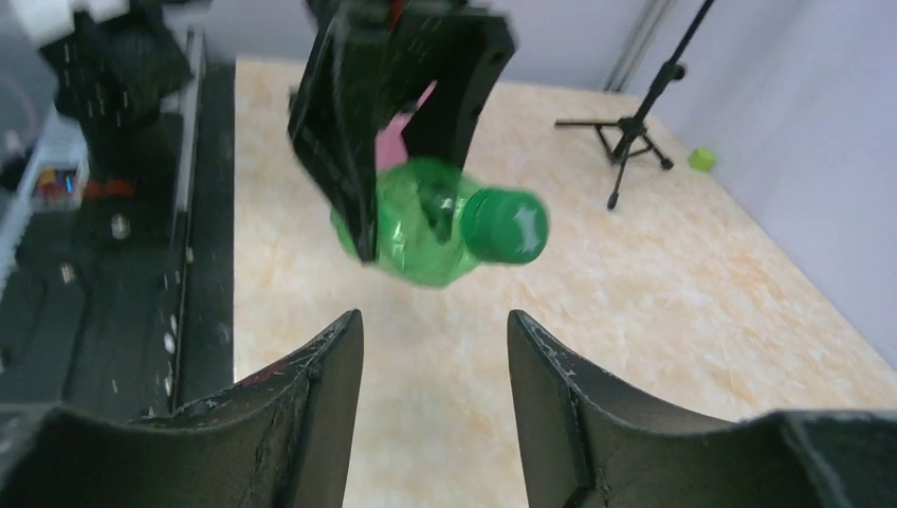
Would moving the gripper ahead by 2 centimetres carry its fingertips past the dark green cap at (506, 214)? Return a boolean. False
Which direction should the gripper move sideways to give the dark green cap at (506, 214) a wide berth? Left
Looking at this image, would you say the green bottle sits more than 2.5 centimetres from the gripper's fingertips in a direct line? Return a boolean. True
